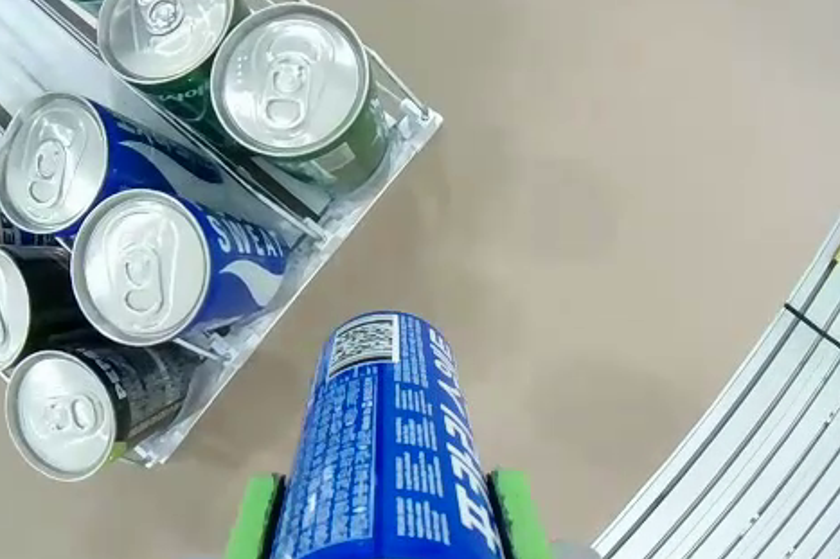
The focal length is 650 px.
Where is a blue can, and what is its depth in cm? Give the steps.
Location: (385, 486)
Endpoints: (277, 518), (495, 518)
Size in the image = 495 - 277 = 218 px
True size: about 4.3 cm
Depth = focal length * true size / size in the image = 650 * 4.3 / 218 = 12.8 cm
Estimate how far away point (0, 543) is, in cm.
36.7
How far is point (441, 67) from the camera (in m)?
0.331
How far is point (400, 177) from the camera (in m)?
0.336
